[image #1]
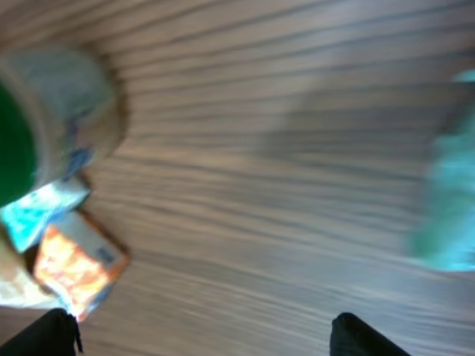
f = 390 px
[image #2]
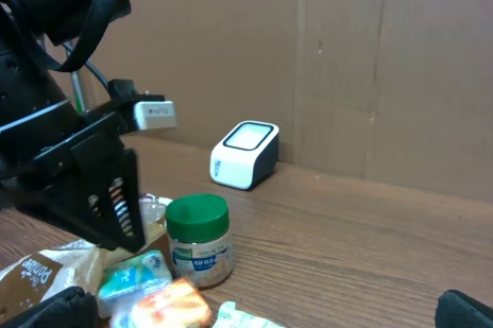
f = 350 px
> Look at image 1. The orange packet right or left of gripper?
left
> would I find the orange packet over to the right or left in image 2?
left
